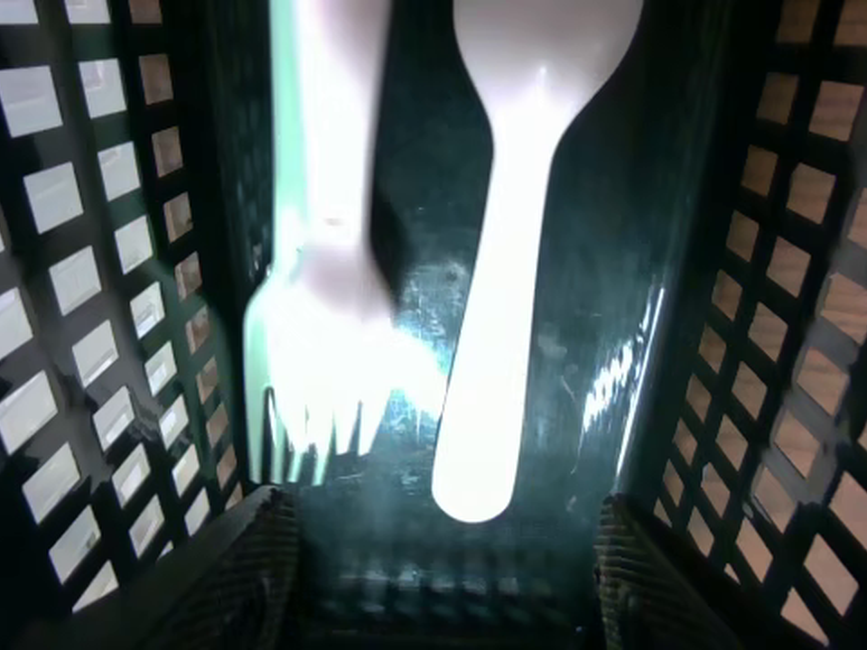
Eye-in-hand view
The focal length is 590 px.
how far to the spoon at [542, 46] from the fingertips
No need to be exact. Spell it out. nine centimetres
